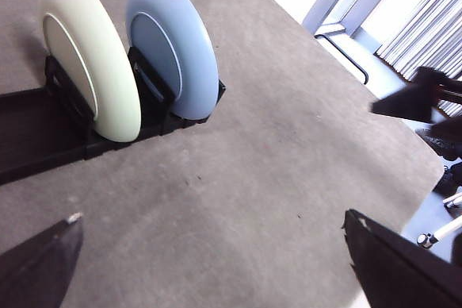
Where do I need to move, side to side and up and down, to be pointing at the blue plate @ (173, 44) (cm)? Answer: 4.8 cm to the left, then 2.6 cm up.
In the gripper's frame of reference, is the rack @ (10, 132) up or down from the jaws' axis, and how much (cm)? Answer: 7.4 cm down.
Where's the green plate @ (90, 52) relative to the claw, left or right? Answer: Left.
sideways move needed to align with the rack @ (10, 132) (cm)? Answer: 24.2 cm to the left.
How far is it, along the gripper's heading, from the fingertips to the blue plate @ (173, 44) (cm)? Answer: 31.8 cm.
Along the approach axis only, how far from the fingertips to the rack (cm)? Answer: 29.7 cm.
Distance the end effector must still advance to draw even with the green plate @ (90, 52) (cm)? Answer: 23.3 cm.
